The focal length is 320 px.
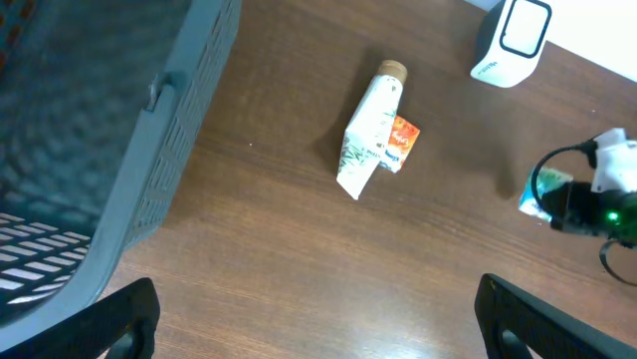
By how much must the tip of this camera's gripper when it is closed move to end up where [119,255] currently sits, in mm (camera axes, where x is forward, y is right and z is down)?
(98, -119, 11)

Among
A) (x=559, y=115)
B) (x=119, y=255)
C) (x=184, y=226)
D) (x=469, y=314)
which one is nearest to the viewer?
(x=119, y=255)

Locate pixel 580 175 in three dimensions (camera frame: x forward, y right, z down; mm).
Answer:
(597, 489, -10)

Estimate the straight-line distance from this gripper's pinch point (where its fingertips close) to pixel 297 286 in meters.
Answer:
0.39

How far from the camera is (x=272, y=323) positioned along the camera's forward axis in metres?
0.45

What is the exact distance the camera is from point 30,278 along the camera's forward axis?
0.852 feet

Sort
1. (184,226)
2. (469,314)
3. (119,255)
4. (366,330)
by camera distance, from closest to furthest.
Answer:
(119,255), (184,226), (366,330), (469,314)

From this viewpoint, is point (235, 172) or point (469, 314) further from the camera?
point (469, 314)

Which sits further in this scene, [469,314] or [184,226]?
[469,314]

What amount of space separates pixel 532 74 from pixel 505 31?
14.6 cm

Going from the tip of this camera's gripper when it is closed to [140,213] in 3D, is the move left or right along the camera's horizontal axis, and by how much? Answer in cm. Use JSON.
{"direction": "left", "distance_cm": 15.9}

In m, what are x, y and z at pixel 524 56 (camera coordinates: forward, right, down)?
(0.519, 0.332, -0.201)

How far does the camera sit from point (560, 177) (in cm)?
44.0

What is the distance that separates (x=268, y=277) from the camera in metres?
0.46

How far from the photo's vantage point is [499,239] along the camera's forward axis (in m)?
0.54

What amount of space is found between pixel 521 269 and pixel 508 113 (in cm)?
27.6

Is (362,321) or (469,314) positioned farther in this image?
(469,314)

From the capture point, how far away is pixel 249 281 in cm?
45.4

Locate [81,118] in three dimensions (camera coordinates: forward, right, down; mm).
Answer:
(430, -320, -84)

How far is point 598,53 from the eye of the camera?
0.61 m

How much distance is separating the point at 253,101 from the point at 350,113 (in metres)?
0.15

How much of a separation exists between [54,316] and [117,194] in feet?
0.24

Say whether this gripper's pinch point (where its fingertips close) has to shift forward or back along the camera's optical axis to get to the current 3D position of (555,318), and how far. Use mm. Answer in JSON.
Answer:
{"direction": "back", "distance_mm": 27}

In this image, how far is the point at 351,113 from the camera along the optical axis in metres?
0.52

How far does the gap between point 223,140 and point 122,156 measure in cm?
13.4

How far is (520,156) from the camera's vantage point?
22.65 inches

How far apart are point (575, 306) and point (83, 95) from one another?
84.7 cm
